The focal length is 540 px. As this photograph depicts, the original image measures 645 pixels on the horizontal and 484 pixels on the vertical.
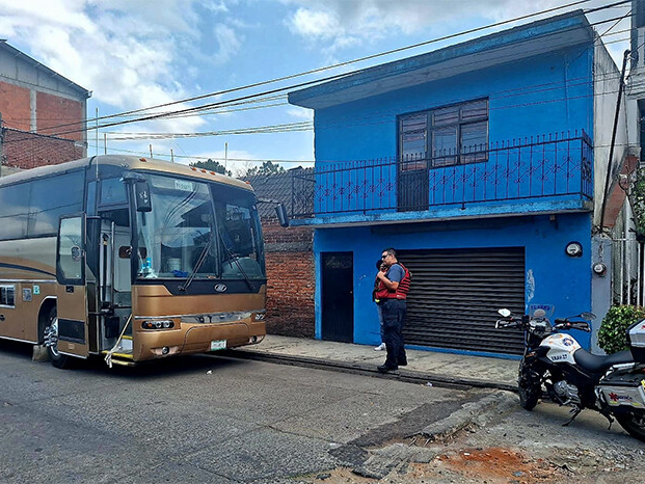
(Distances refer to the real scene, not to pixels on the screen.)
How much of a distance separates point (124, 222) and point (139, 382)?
241 cm

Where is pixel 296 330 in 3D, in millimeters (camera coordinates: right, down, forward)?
(-611, 2093, 12669)

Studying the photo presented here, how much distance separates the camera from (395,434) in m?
5.35

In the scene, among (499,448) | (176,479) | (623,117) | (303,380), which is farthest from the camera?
(623,117)

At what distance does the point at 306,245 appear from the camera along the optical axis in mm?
12511

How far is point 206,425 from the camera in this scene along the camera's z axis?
18.8 feet

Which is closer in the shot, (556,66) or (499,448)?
(499,448)

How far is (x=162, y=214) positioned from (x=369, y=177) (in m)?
5.08

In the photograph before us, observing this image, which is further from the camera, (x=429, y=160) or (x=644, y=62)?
(x=644, y=62)

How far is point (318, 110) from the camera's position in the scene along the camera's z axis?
41.8 ft

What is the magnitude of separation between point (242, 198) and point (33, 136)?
61.7ft

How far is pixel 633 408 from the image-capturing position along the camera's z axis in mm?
4910

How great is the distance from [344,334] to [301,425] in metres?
6.28

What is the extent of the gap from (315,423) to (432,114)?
725 cm

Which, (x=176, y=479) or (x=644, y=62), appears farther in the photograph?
(x=644, y=62)

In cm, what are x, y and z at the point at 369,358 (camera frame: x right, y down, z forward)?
(85, 212, 973)

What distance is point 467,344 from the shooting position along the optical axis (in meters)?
10.2

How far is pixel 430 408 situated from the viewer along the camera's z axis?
20.8ft

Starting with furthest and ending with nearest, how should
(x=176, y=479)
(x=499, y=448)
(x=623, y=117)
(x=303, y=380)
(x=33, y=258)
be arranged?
(x=623, y=117)
(x=33, y=258)
(x=303, y=380)
(x=499, y=448)
(x=176, y=479)

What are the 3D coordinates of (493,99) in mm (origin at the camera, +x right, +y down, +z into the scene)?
(3238, -2698, 10126)

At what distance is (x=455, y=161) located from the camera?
10.5 meters

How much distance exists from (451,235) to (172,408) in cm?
624

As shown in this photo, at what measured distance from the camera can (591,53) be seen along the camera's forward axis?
914 centimetres
